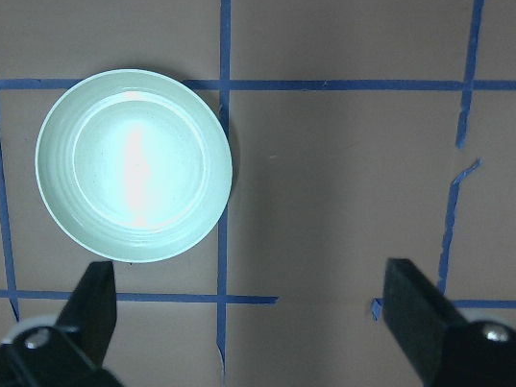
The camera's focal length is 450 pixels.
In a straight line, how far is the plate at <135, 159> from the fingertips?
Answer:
The fingertips are 32.0 cm from the plate at <135, 159>.
